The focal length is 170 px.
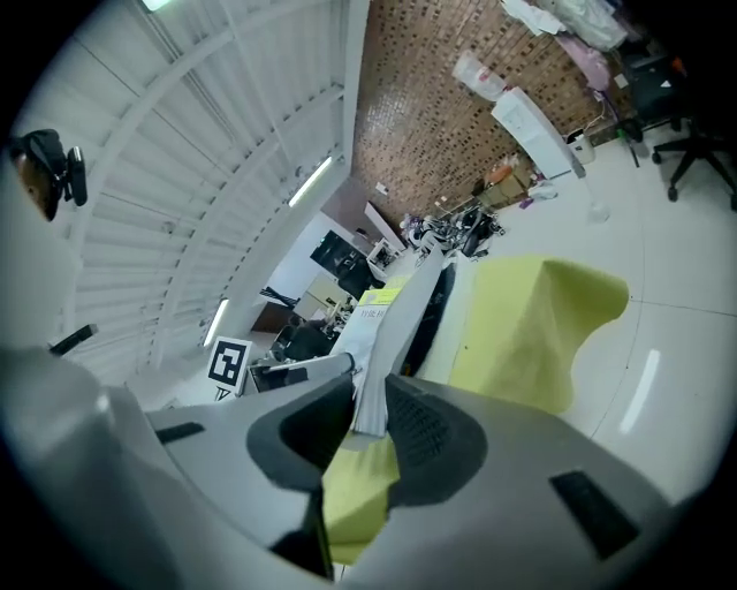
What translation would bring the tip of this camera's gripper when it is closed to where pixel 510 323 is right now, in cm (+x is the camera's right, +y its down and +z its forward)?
(15.3, -2.3, 4.6)

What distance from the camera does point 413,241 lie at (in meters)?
3.636

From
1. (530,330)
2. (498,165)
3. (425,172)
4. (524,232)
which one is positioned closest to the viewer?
(530,330)

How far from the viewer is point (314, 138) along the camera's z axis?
2530mm

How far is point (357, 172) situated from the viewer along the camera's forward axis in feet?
12.340

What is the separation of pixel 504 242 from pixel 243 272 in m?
4.770

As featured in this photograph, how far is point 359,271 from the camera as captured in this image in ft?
6.866

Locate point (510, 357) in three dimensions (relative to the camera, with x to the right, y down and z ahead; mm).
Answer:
(139, 63, 141)

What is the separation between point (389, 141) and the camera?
235.7 cm

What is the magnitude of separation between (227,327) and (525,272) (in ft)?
17.944

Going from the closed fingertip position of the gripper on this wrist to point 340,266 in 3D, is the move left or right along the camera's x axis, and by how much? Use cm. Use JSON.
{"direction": "left", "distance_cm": 34.7}

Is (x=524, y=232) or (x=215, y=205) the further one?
(x=215, y=205)

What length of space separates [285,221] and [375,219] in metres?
2.683

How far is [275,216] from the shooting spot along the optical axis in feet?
11.140

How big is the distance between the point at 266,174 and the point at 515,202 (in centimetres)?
342.2

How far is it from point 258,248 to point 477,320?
4325 mm

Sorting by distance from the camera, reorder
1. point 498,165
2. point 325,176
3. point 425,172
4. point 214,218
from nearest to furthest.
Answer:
point 498,165 → point 214,218 → point 425,172 → point 325,176

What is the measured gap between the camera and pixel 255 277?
3796mm

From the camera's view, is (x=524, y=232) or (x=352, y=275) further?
(x=352, y=275)

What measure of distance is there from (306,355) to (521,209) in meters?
2.925

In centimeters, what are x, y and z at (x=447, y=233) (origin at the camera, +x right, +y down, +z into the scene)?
(117.1, -92.1, 245.6)

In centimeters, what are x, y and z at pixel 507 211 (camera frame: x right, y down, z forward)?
(147.2, -88.7, 149.6)

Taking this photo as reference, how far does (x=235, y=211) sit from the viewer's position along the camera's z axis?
2199 millimetres

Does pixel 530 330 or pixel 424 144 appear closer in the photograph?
pixel 530 330

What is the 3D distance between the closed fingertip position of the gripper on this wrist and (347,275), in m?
1.929

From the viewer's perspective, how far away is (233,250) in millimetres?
2764

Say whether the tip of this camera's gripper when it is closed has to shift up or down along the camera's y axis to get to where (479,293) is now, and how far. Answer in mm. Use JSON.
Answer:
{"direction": "up", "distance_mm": 54}
